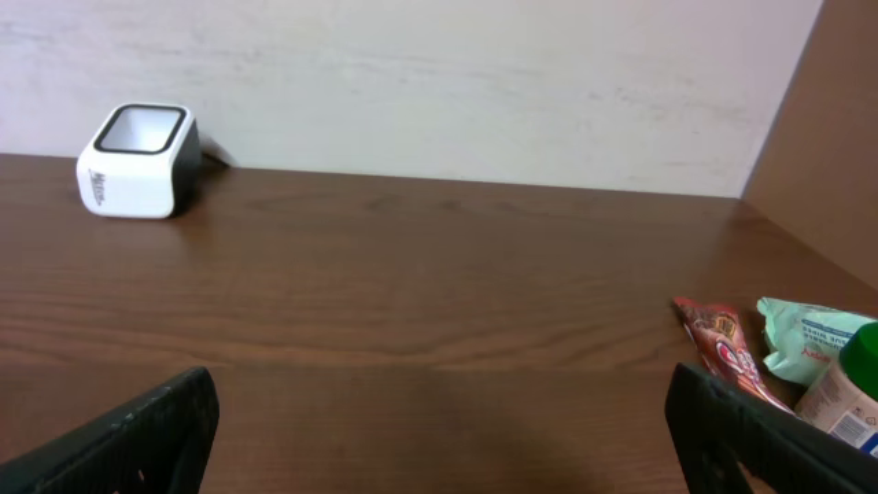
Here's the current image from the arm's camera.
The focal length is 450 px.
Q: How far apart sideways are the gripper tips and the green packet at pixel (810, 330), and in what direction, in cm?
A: right by 29.5
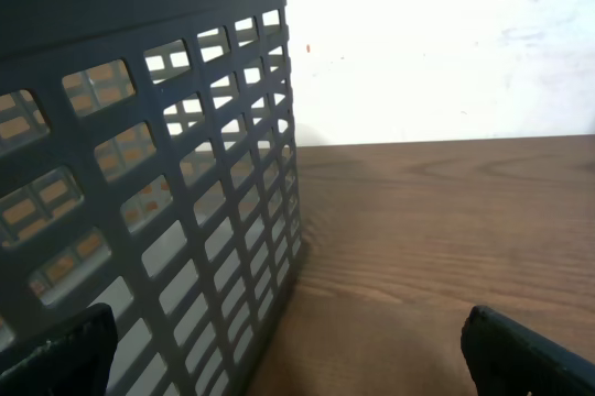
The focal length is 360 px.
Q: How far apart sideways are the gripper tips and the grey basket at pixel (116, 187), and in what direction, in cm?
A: left by 5.8
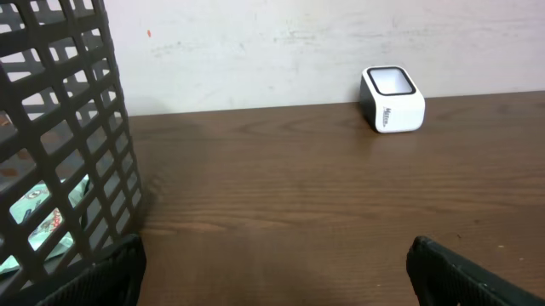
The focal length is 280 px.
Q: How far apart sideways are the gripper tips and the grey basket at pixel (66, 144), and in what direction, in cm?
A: left by 14.0
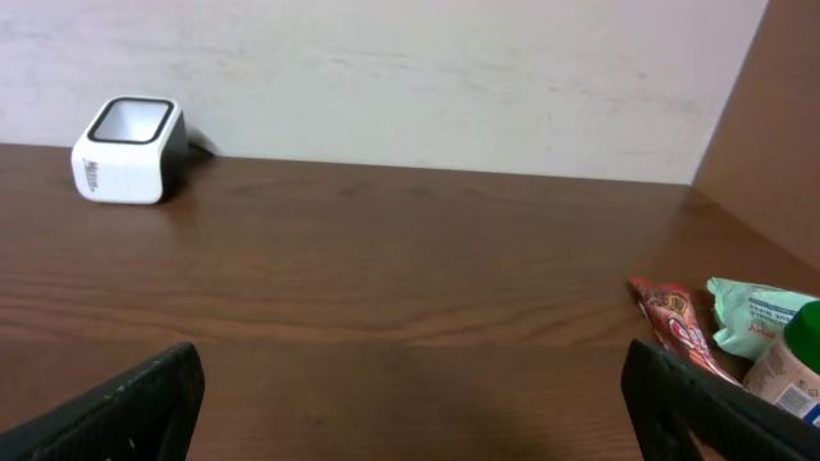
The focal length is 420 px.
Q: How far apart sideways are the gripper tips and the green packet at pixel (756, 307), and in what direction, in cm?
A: right by 29.5
